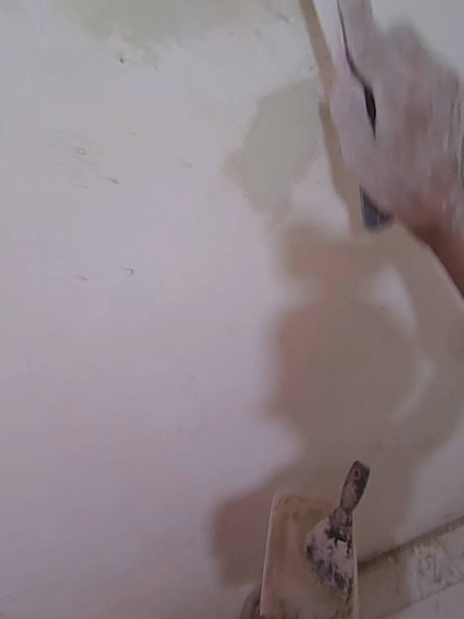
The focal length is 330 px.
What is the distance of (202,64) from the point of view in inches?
9.82

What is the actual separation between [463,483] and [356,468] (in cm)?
118.4

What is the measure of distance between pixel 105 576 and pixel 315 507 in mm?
838

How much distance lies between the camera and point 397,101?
19.8cm

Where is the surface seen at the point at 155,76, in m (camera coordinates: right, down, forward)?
(-0.057, -0.173, 0.245)

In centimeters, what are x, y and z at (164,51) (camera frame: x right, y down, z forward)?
(-4.9, -18.6, 23.9)

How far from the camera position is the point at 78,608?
1.030m

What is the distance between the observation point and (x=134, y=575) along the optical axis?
106.2cm

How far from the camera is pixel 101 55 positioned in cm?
23.0

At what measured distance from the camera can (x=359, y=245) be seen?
38.9cm

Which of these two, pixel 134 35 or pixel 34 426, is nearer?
pixel 134 35

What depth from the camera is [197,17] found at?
0.232 meters

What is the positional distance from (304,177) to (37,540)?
119.3cm

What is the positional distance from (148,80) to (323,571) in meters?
0.719

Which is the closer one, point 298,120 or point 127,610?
point 298,120

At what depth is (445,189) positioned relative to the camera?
0.221 m

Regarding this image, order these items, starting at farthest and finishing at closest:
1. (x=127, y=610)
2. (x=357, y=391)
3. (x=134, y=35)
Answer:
(x=127, y=610) → (x=357, y=391) → (x=134, y=35)

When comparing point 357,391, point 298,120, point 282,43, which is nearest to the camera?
point 282,43

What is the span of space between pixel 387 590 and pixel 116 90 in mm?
1711

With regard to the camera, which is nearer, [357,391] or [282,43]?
[282,43]

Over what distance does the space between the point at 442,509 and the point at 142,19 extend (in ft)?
5.954

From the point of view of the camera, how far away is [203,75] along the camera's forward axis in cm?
25.4

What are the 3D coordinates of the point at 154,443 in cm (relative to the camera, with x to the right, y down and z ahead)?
(-24.7, 42.7, 105.0)
